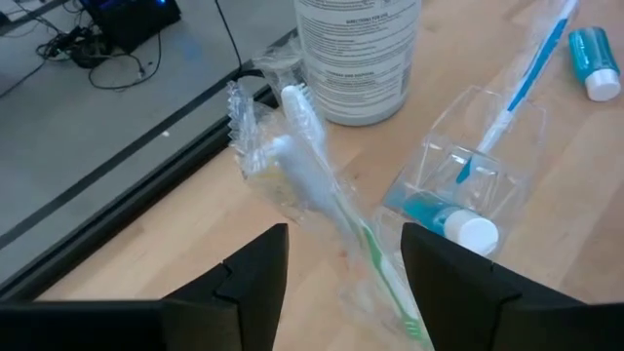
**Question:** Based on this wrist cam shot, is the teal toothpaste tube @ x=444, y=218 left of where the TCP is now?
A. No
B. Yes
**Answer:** A

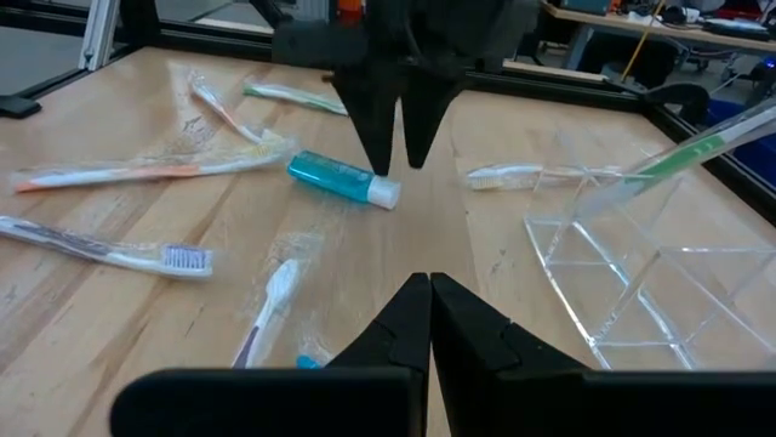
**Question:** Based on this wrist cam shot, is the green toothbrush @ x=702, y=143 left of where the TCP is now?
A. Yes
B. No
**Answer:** B

